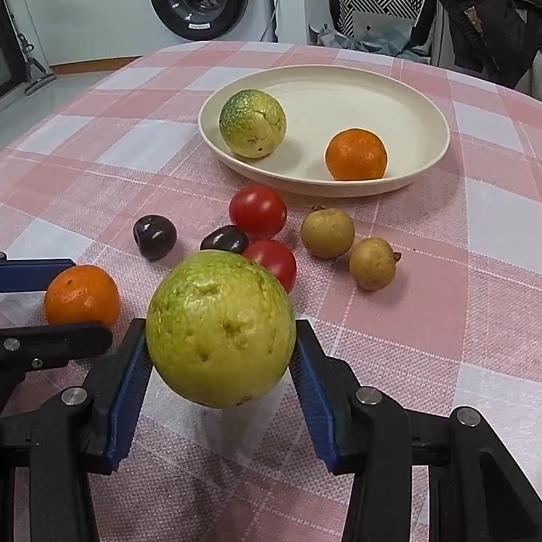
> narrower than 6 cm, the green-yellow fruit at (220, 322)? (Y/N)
Y
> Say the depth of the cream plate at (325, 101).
28 cm
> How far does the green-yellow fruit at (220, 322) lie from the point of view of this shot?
9 cm
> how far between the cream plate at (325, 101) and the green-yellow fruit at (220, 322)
26 cm
